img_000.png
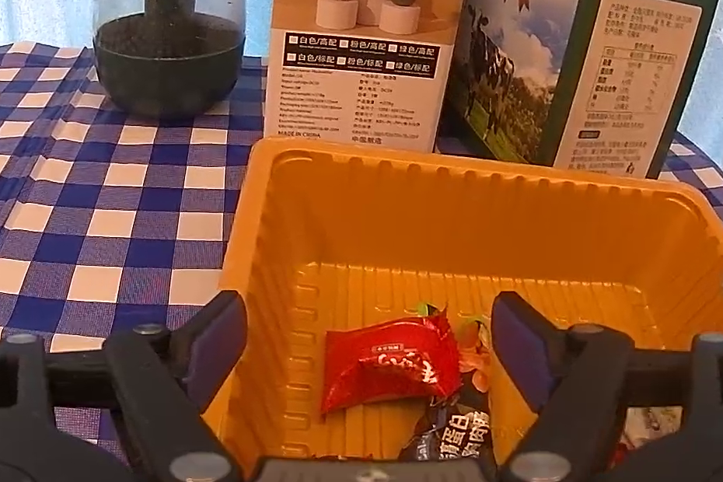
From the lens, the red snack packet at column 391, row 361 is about 234mm away.
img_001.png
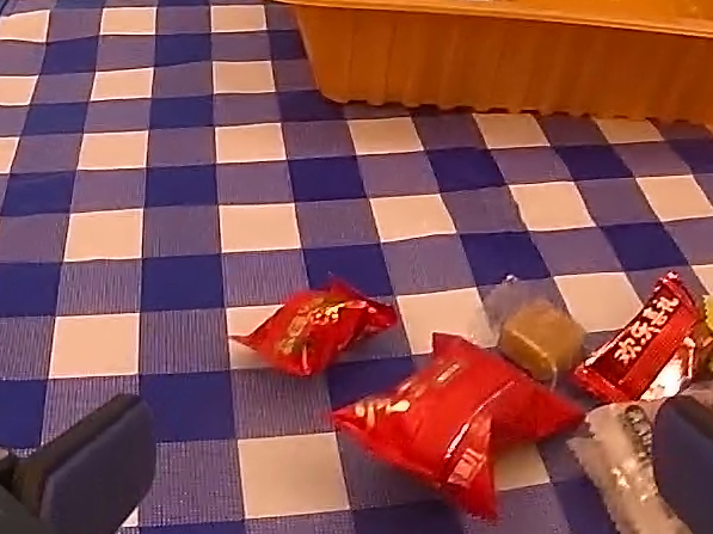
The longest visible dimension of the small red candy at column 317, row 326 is 37mm.
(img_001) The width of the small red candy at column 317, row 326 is 24mm.
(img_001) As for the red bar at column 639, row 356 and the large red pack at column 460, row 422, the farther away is the red bar.
